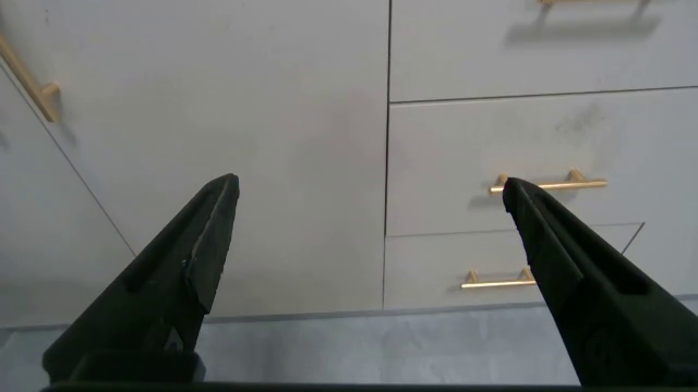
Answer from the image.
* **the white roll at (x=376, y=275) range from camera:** Not in frame.
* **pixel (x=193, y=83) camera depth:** 378 millimetres.
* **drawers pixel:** (x=524, y=152)
